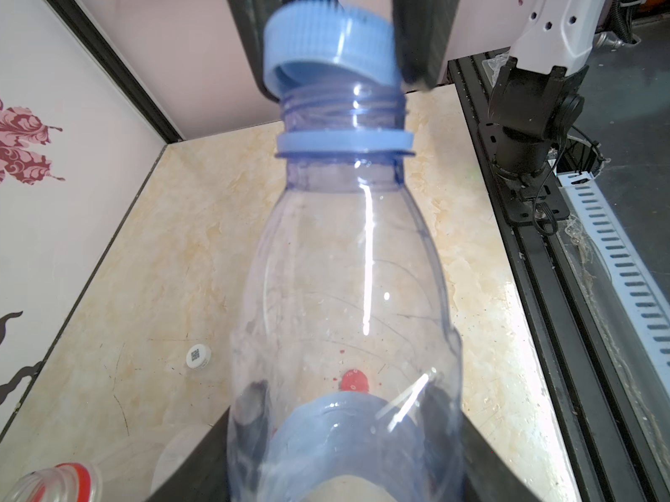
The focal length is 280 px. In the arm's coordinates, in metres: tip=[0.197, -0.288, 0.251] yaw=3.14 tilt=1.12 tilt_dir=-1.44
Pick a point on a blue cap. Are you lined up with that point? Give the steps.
Blue cap: at (326, 39)
Going straight down, the gripper lands at: (404, 439)
Gap right in the picture ≈ 0.020 m (measured parallel to the ground, though from here the point appears left of the landing spot)
Gap up in the picture ≈ 0.045 m
Picture right, in the arm's axes = (cos(yaw), sin(yaw)) = (cos(3.14), sin(3.14)) = (-1.000, 0.002)
Picture up, in the arm's axes = (-sin(yaw), cos(yaw)) = (-0.002, -1.000)
Move = gap right × picture right + gap up × picture up = 0.020 × (-1.000, 0.002) + 0.045 × (-0.002, -1.000) = (-0.020, -0.045) m
Target = tip + move = (0.197, -0.288) + (-0.020, -0.045) = (0.177, -0.333) m
Distance to move = √((-0.020)² + (-0.045)²) = 0.049 m
Lined up (within 0.02 m)? 0.049 ≥ 0.02, so no
